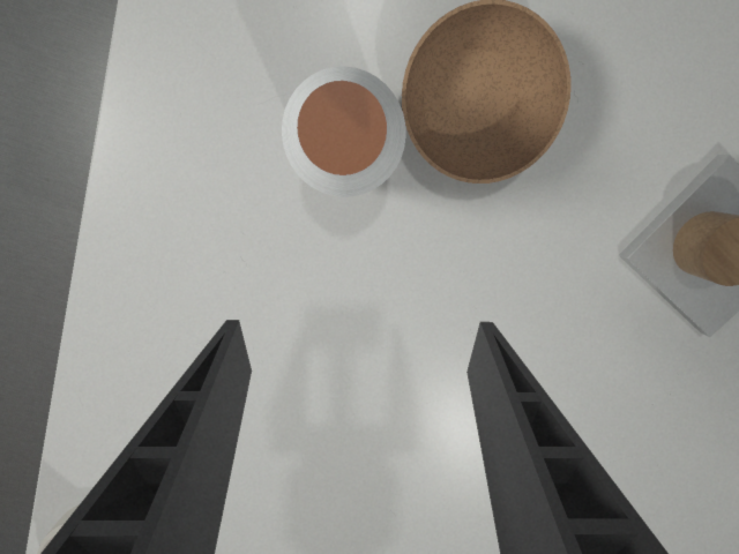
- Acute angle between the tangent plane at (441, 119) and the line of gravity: 90 degrees
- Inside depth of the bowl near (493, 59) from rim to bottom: 2.7 cm
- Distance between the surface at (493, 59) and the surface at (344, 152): 14.4 cm
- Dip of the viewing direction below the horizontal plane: 74 degrees
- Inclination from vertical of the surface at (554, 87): 21 degrees
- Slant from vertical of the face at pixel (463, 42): 38 degrees
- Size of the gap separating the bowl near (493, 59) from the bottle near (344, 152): 0.6 cm
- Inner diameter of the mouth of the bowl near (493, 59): 8.3 cm
